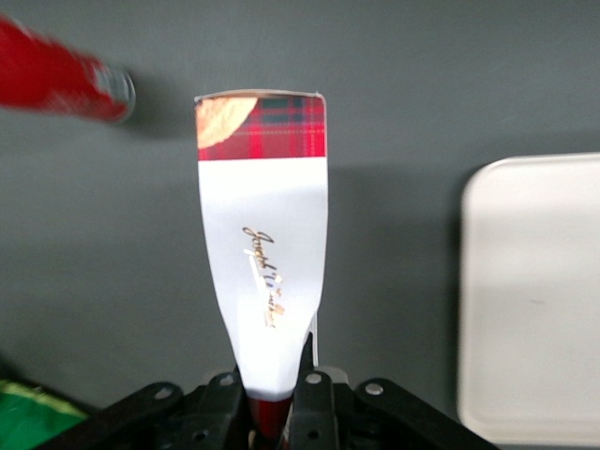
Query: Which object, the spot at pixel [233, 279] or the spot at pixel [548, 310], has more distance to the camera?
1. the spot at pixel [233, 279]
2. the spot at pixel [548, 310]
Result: 2.
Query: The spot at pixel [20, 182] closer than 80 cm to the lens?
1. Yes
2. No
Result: 1.
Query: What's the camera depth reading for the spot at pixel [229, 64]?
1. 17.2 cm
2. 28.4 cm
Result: 2.
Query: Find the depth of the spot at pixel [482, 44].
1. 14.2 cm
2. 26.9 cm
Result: 2.
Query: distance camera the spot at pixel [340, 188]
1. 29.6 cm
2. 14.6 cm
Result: 1.
